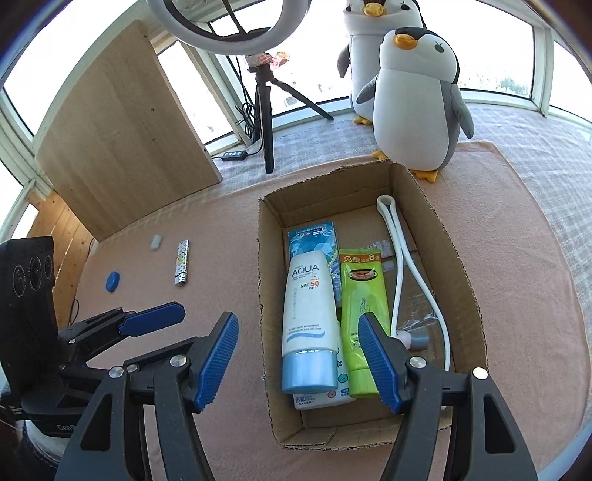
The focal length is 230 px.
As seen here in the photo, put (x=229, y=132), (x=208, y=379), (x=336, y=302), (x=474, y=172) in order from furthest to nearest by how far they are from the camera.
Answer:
1. (x=229, y=132)
2. (x=474, y=172)
3. (x=336, y=302)
4. (x=208, y=379)

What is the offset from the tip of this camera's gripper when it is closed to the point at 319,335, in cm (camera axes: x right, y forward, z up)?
(1.6, 4.0, -2.4)

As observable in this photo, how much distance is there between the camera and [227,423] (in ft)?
0.670

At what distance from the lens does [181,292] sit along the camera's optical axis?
1.052ft

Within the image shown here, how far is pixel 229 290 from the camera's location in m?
0.293

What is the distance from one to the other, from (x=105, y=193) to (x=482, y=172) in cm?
81.2

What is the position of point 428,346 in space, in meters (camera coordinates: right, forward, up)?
(0.124, 0.180, -0.085)

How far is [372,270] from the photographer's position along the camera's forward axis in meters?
0.220

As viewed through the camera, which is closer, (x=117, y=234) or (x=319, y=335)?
(x=319, y=335)

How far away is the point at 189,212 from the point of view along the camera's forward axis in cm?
41.8

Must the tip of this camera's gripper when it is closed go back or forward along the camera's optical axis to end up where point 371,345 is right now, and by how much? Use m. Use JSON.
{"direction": "back", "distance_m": 0.039}

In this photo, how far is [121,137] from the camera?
1.068 ft

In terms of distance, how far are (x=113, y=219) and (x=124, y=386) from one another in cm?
66.4

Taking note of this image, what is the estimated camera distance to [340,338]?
7.13 inches

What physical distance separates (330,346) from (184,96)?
1.877 ft

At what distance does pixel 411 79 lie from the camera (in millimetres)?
183

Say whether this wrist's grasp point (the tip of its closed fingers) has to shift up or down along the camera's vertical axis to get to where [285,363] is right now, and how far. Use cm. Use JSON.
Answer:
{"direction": "down", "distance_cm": 4.6}

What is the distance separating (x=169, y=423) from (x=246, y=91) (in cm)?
51.9

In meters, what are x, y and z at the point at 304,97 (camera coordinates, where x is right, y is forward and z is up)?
(0.014, 0.360, 0.302)

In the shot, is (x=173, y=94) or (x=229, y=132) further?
(x=229, y=132)

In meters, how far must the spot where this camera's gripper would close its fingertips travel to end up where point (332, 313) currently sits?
0.063

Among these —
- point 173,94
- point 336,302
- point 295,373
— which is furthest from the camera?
point 173,94

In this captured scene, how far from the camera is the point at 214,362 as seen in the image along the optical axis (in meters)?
0.079

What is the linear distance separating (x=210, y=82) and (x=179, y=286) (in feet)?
1.275

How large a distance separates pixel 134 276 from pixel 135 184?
215mm

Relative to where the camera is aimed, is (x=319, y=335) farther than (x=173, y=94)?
No

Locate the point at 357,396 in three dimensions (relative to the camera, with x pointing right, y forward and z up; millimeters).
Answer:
(46, 150, -107)
